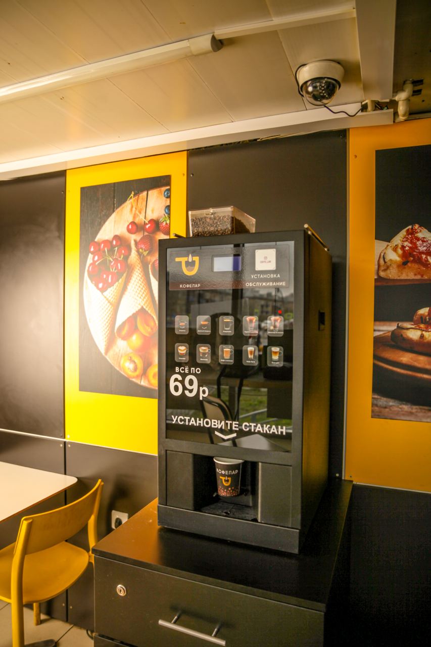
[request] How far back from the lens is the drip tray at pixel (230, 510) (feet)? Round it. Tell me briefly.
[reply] About 5ft from the camera.
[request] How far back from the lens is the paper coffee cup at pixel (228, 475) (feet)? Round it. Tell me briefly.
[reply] About 5ft from the camera.
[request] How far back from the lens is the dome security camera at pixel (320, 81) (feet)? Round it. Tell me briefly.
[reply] About 5ft from the camera.
